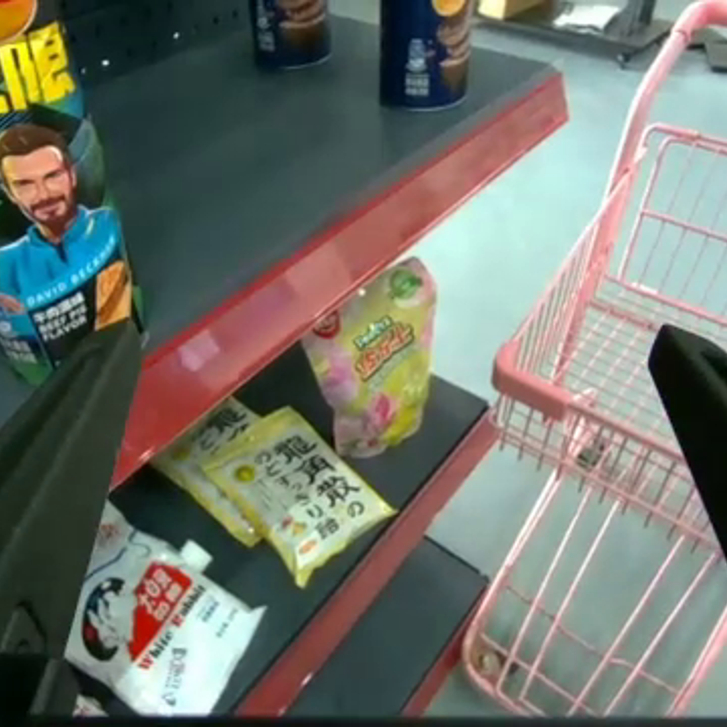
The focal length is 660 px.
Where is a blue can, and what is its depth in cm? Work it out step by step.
Position in the image: (417, 91)
Endpoints: (380, 55), (469, 55)
Apparent size = 469 - 380 = 89 px
Actual size ~ 6.3 cm
Distance from the camera = focal length * actual size / apparent size = 660 * 6.3 / 89 = 46.7 cm
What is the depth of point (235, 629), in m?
0.62
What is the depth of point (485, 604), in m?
1.03
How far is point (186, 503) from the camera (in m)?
0.74
